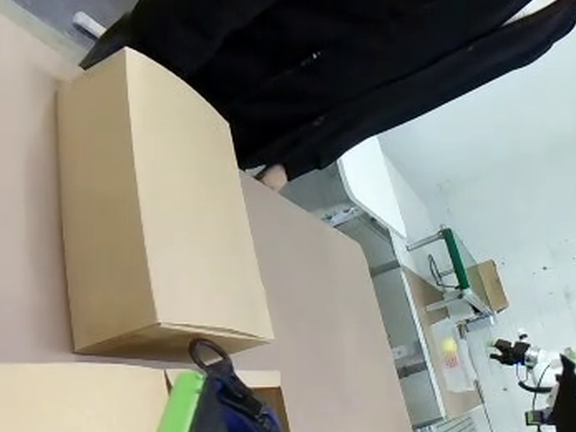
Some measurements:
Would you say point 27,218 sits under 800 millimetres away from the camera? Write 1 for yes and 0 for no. 1
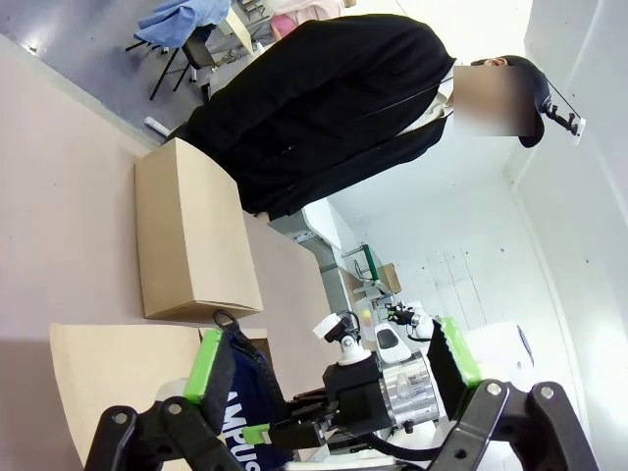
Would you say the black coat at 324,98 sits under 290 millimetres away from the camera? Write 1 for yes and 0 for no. 0
